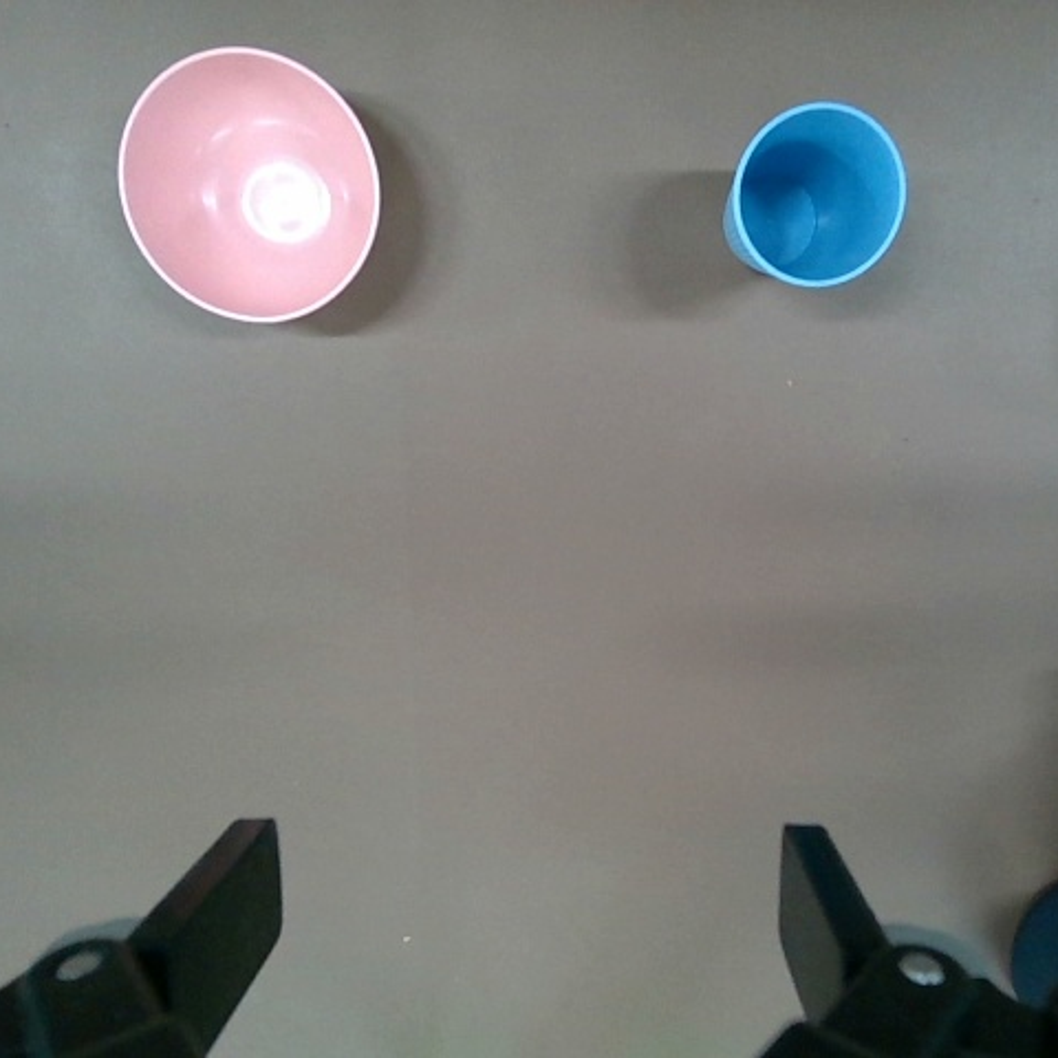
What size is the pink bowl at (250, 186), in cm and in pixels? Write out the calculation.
True size ≈ 13.5 cm
Opposite edges: (159, 273), (336, 96)
Size in pixels = sqrt((336 - 159)^2 + (273 - 96)^2) = 250 px
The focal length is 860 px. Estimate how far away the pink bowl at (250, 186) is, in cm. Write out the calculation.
Depth = focal length * true size / size in pixels = 860 * 13.5 / 250 = 46.4 cm
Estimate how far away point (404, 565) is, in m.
0.55
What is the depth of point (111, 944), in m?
0.11
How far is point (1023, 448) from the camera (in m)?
0.54
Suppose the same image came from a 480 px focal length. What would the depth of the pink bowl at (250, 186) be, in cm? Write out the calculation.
Depth = focal length * true size / size in pixels = 480 * 13.5 / 250 = 25.9 cm
